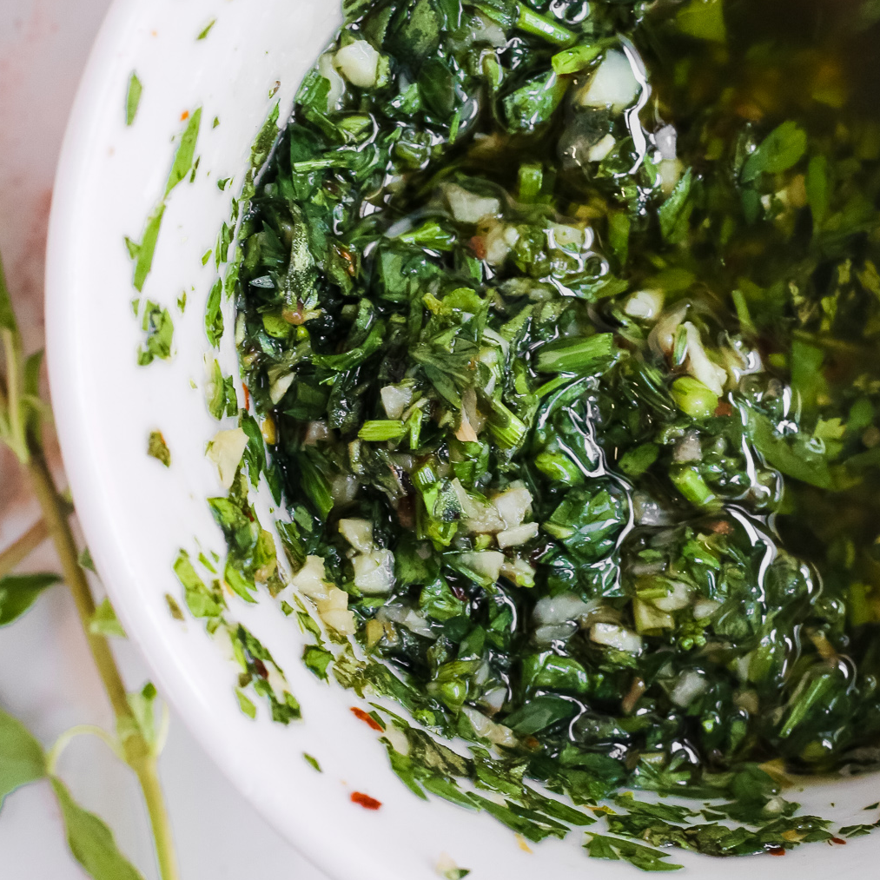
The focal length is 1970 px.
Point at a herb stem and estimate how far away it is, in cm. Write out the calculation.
Pixel: (76, 582)
Opposite edges: (29, 446), (133, 764)
Size in pixels = √((133 − 29)² + (764 − 446)²) = 335 px
Real size ≈ 4.3 cm
Depth = focal length × real size / size in pixels = 1970 × 4.3 / 335 = 25.3 cm
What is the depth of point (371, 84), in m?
0.228
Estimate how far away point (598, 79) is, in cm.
23.7
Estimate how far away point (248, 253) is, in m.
0.226
